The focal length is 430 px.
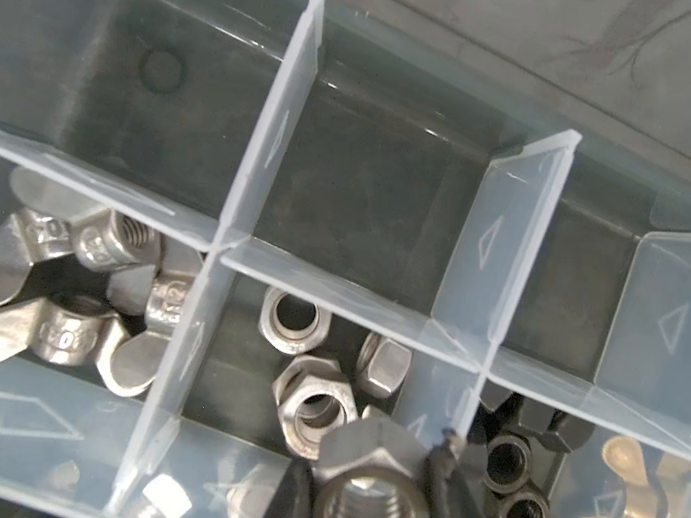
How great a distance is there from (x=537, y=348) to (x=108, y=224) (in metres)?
0.15

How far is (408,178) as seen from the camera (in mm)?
159

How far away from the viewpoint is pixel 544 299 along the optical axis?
167 millimetres

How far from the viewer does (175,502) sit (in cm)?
12.0

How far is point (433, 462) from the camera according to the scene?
8.9 cm

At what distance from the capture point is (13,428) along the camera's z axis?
12.2cm

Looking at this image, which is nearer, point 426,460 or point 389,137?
point 426,460

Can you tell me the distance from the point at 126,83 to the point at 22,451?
105mm

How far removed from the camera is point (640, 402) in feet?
0.48

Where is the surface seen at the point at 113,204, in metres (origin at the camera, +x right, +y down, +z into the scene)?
(-0.053, -0.012, 0.103)

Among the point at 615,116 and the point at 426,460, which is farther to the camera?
the point at 615,116

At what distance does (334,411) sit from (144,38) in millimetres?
134

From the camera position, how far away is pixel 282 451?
16.3cm

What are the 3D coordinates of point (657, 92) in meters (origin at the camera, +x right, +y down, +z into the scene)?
(0.126, -0.063, 0.167)

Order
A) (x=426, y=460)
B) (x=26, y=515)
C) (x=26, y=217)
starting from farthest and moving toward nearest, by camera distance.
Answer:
(x=26, y=515) → (x=26, y=217) → (x=426, y=460)

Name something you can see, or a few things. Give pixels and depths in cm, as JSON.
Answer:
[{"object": "silver hex nut", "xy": [366, 513], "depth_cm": 9.0}]

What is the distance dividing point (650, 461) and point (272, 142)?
147 millimetres

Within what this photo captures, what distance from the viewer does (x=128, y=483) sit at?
0.11 metres
